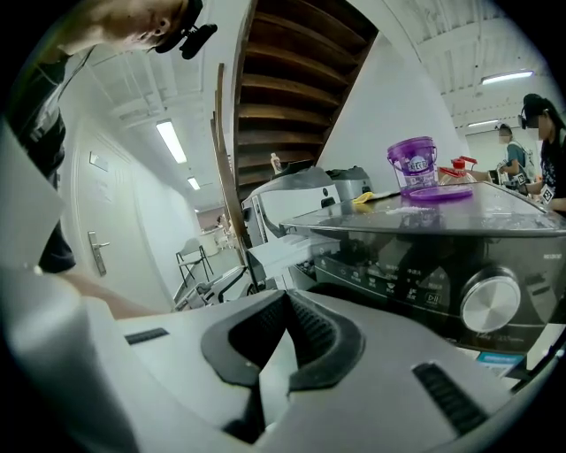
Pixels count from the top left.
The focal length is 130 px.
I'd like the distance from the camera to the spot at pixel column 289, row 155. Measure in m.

The camera is 1.681 m from the spot at pixel column 289, row 155.

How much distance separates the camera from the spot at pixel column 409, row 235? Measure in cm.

11.3 cm.

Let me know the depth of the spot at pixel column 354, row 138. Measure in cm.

Depth: 128.1 cm.

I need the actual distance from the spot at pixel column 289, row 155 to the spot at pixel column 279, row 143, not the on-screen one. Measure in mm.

Straight line: 294 mm.

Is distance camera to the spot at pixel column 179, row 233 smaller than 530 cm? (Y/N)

Y

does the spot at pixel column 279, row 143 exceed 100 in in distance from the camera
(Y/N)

N

